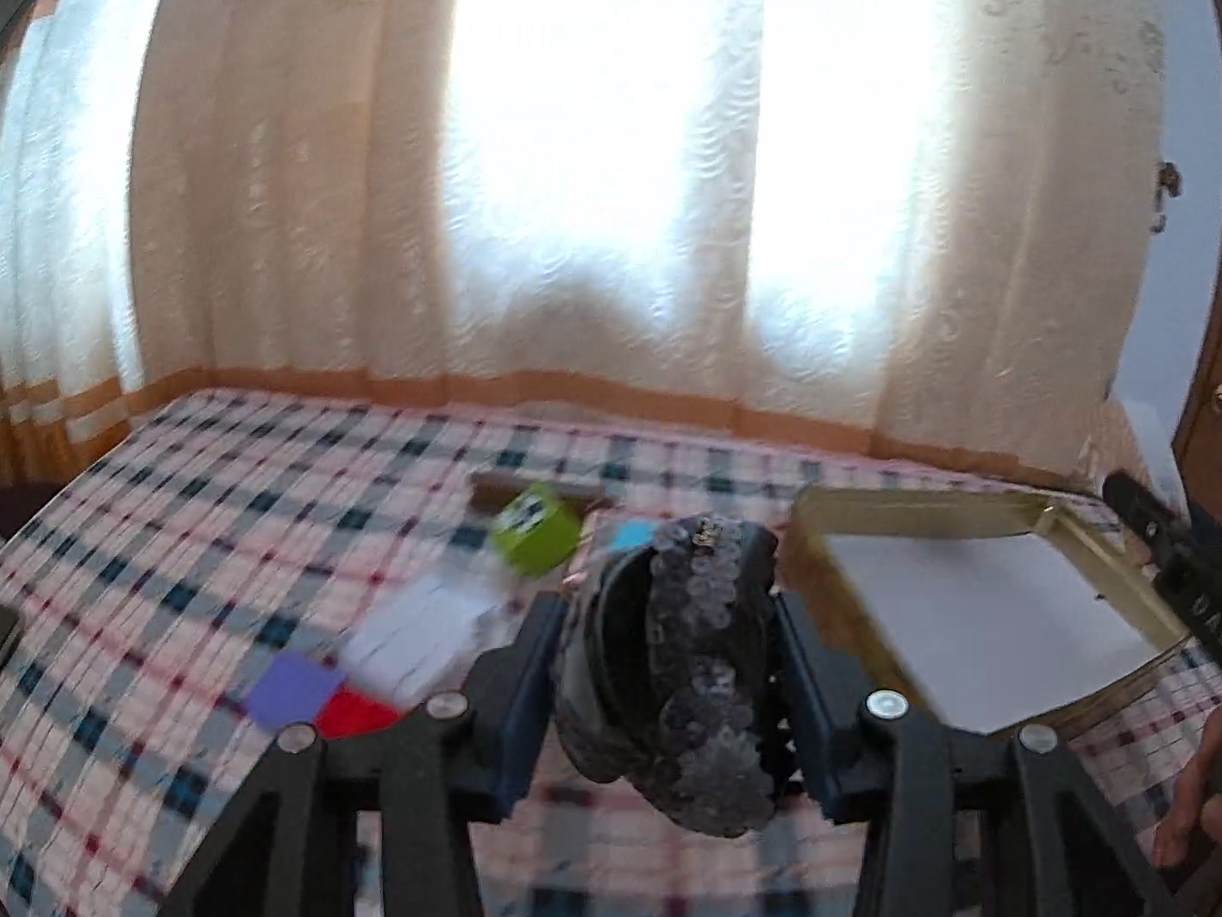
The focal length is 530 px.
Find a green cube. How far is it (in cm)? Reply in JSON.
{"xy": [535, 530], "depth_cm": 27.6}
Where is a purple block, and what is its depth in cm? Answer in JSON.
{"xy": [296, 686], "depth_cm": 17.2}
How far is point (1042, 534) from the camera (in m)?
0.390
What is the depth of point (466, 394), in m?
0.467
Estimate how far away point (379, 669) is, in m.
0.193
